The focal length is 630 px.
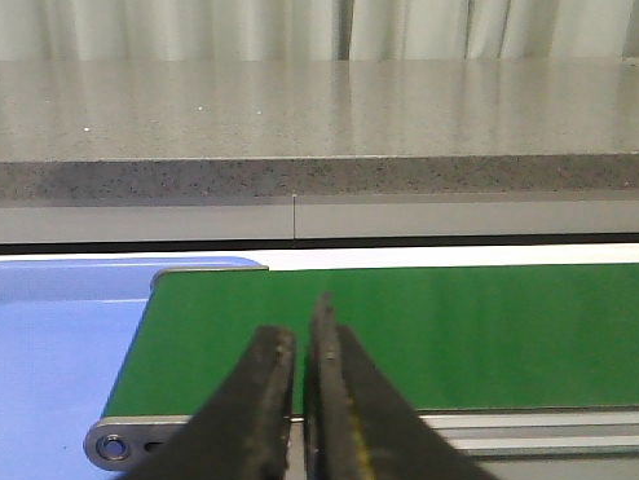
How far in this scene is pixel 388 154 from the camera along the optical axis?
0.604 m

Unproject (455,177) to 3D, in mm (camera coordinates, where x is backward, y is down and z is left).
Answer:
(-607, -59, -130)

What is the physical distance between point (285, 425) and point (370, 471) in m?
0.030

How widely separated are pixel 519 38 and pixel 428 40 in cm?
16.9

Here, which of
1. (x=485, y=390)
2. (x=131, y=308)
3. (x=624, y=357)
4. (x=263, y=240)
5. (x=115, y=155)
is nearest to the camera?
(x=485, y=390)

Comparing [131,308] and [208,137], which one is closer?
[131,308]

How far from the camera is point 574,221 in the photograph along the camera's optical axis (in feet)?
2.090

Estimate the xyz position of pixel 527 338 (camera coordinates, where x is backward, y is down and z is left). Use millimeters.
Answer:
(-366, 55, -117)

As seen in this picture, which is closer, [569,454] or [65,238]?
[569,454]

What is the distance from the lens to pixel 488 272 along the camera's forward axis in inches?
17.33

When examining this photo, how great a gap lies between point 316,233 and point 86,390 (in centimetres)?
28.1

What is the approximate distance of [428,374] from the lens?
1.097 feet

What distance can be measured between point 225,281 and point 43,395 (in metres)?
0.140

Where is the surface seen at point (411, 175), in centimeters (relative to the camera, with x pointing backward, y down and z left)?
(-60.5, -6.2, -8.8)

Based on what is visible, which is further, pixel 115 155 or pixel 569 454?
pixel 115 155

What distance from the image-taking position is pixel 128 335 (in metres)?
0.485

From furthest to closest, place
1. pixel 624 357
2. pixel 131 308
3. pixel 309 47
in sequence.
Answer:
1. pixel 309 47
2. pixel 131 308
3. pixel 624 357

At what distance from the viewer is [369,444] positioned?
76mm

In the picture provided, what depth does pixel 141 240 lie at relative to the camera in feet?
2.068

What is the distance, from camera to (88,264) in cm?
52.8

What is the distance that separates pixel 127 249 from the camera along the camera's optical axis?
2.083 ft

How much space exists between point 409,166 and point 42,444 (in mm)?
384

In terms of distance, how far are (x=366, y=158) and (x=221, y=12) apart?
67.8 centimetres
